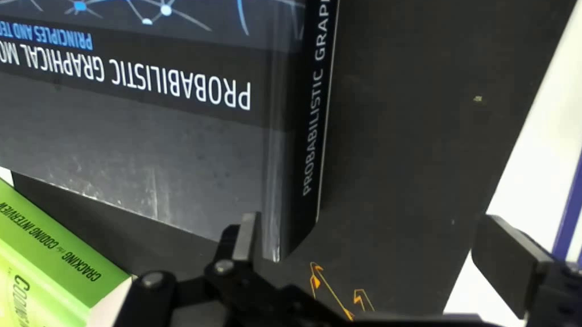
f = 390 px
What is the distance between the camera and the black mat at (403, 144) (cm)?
The black mat at (403, 144) sits about 18.8 centimeters away.
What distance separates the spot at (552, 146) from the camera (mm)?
Roughly 164 millimeters.
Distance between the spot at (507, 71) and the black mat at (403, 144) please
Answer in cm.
The distance is about 5.2 centimeters.
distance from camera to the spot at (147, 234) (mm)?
Around 297 millimeters.
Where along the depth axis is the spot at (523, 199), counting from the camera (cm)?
I'd say 17.6 centimeters.
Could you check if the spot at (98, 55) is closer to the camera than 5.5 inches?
no
